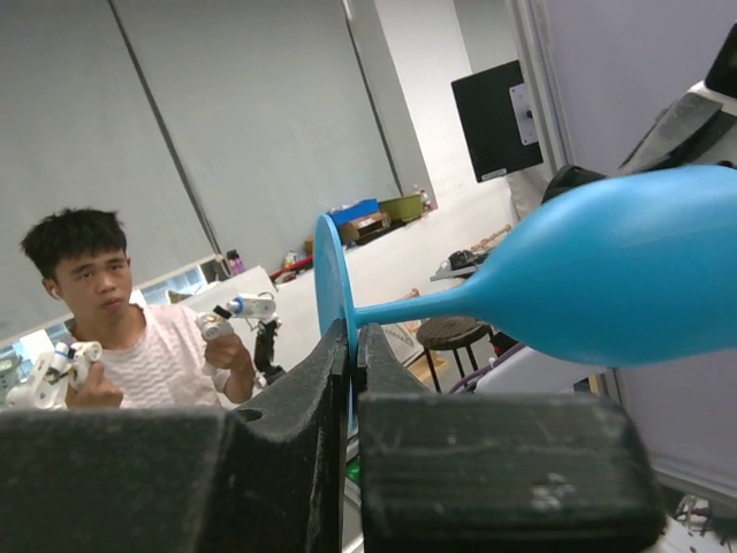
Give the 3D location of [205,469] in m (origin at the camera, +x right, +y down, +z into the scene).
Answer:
(-0.012, 0.014, 0.031)

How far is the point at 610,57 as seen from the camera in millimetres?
592

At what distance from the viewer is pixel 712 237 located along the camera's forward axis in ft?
0.486

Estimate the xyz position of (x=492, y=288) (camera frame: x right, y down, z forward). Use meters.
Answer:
(0.042, 0.006, 0.166)

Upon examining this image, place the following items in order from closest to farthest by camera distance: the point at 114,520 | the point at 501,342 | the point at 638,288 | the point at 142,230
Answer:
the point at 114,520 < the point at 638,288 < the point at 501,342 < the point at 142,230

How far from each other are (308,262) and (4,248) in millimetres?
1463

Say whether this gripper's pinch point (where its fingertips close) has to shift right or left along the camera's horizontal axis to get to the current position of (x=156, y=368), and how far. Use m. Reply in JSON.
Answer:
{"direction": "left", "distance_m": 0.572}

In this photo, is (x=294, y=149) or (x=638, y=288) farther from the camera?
(x=294, y=149)

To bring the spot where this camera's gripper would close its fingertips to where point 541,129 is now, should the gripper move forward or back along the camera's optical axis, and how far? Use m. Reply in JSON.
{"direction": "forward", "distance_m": 0.526}

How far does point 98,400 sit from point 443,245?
264.0cm

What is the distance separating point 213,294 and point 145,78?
1.218 meters

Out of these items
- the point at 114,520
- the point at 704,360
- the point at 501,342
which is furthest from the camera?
the point at 501,342

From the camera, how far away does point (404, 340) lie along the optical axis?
2747 mm

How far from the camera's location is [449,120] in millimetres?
3340

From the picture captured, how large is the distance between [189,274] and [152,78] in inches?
41.69

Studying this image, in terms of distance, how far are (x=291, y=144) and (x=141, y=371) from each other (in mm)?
2019

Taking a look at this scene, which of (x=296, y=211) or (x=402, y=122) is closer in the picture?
(x=296, y=211)

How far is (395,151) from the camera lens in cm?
332.7

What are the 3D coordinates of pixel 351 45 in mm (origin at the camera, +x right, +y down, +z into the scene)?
(-178, -1596, 3158)

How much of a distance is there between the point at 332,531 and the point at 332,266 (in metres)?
0.102

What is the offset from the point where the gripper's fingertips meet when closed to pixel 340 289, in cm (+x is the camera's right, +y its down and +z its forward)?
(-1.0, -1.1, 0.9)

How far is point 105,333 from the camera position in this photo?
43.29 inches

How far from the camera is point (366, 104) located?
3.230 metres

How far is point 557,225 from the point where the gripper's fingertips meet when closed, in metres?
0.080

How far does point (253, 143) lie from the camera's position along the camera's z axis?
2.714m

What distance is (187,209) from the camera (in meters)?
2.485

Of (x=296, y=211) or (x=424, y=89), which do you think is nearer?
(x=296, y=211)
